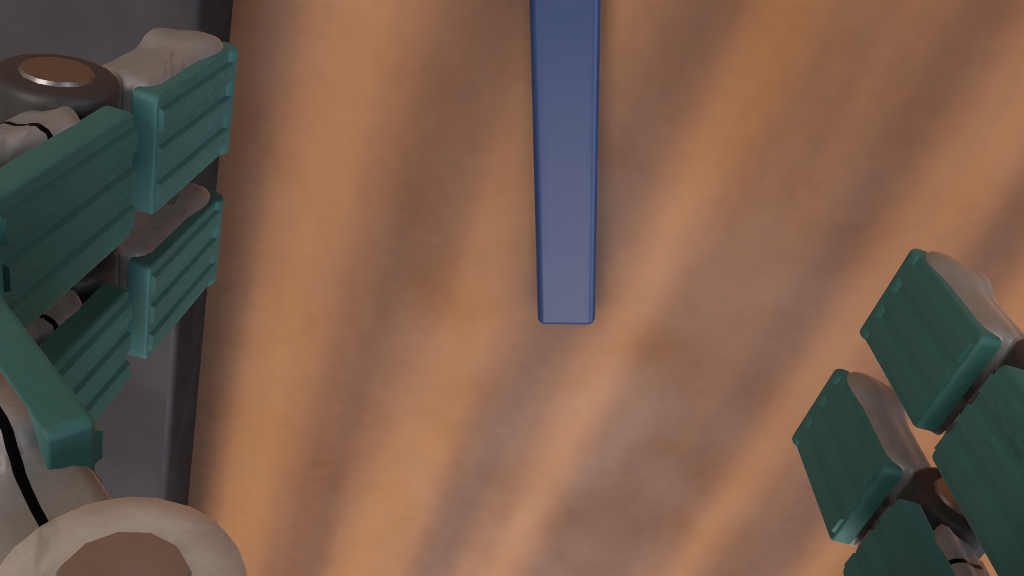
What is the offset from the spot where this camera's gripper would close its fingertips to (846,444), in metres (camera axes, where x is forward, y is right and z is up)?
(-0.005, 0.054, -0.033)

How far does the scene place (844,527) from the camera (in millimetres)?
140

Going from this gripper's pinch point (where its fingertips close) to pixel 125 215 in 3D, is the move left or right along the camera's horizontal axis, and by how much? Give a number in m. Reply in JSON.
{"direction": "left", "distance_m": 0.058}

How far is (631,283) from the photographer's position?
0.225 m

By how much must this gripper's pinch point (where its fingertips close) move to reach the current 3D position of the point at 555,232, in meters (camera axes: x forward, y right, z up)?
(0.059, 0.005, 0.010)

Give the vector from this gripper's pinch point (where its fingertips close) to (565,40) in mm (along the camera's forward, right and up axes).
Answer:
(33, 6, 52)

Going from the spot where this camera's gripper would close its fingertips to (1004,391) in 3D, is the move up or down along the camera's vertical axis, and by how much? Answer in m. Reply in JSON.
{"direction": "down", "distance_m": 0.019}

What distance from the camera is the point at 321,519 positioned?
0.286 m

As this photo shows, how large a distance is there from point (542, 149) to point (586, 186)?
1.5cm

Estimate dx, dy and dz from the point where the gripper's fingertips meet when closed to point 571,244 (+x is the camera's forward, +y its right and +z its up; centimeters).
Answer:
(6.0, 0.9, 0.7)

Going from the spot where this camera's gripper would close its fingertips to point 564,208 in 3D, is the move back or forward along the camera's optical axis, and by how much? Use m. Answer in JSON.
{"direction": "forward", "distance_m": 0.055}

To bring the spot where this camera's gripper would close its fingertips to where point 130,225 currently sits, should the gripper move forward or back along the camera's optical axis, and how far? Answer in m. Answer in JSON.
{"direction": "back", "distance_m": 0.039}

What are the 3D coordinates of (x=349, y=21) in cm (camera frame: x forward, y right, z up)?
(19.3, -3.9, 6.5)

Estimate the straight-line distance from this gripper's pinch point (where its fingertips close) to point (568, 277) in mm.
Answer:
66

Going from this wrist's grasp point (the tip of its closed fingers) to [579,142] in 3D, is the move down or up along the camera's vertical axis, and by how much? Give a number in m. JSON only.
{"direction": "up", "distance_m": 0.031}

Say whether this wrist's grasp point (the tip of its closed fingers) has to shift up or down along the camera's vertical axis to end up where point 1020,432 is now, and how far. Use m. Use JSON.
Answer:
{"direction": "down", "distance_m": 0.024}

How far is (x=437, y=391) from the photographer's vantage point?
9.89 inches

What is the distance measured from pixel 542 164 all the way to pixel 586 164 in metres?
0.011

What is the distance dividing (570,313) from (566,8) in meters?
0.081

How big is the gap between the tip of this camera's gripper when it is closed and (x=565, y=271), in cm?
6.5
